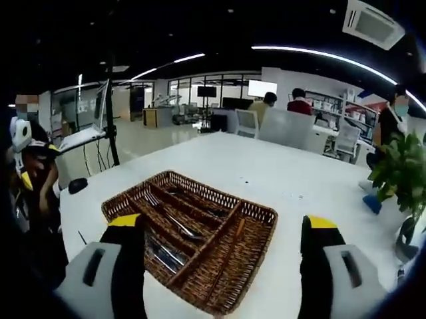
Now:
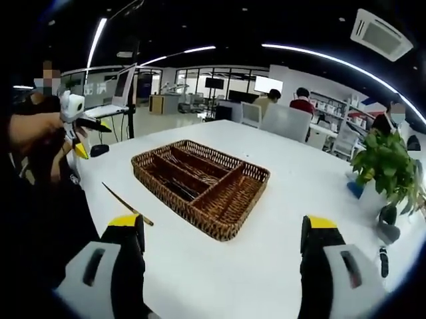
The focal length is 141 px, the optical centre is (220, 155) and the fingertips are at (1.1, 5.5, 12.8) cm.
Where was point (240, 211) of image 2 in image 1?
[239, 274]
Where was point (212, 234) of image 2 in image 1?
[204, 310]
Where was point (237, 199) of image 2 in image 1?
[236, 257]
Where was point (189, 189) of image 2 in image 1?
[172, 247]
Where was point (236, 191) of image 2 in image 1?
[234, 245]
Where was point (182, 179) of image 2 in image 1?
[162, 233]
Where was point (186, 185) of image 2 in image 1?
[167, 240]
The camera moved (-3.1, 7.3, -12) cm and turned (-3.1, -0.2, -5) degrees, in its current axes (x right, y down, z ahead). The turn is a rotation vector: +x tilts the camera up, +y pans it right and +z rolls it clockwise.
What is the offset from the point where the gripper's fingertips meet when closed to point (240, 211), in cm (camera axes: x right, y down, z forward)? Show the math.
Match in image 1: (239, 274)
Lens distortion: too large to triangulate
Depth ≈ 31.0 cm
Right of the camera ≈ 4.7 cm
Down from the camera ≈ 13.1 cm
From the fingertips = (right, down, depth) - fingertips = (4.7, 13.1, 31.0) - (1.1, 5.5, 12.8) = (3.6, 7.6, 18.2) cm
Between the fingers? no
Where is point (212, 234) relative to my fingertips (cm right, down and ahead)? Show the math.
Match in image 1: (204, 310)
Lens distortion: too large to triangulate
Depth ≈ 23.8 cm
Right of the camera ≈ -1.6 cm
Down from the camera ≈ 15.1 cm
From the fingertips = (right, down, depth) - fingertips = (-1.6, 15.1, 23.8) - (1.1, 5.5, 12.8) = (-2.7, 9.6, 11.0) cm
Between the fingers? no
